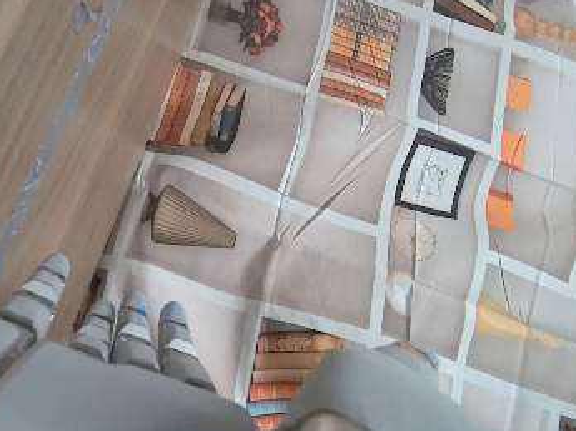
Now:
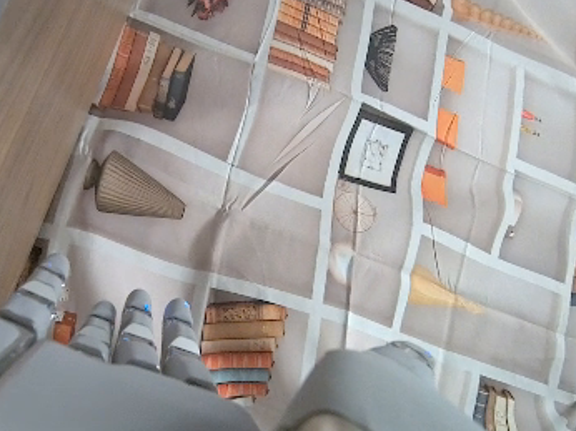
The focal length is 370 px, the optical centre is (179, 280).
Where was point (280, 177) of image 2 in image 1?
[333, 205]
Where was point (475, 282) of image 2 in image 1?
[551, 312]
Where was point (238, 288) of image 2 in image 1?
[291, 318]
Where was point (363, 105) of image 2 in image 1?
[420, 130]
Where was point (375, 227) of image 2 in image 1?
[435, 255]
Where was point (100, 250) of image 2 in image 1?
[155, 279]
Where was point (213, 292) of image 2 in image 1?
[265, 321]
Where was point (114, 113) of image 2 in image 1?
[168, 149]
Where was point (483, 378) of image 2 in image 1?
[564, 418]
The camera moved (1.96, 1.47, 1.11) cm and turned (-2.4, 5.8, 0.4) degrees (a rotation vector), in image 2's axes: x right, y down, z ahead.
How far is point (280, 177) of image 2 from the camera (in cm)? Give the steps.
Same point in image 1: (333, 205)
Lens distortion: small, but non-square pixels can throw off triangulation
Estimated depth ≈ 54.7 cm
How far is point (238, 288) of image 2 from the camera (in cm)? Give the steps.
Same point in image 1: (291, 318)
Lens distortion: small
Corrected for the turn = (291, 318) rotated by (2.4, -5.8, -0.4) degrees = (251, 301)
Shift in x = 251 − 238 = 13 px
Pixels from centre = 251 − 179 = 72 px
Depth = (focal length × move right − pixels from centre × move ahead) / shift = (370 × 1.96 − 72 × 1.11) / 13 = (725.2 − 79.92) / 13 = 645.28 / 13 = 49.6 cm
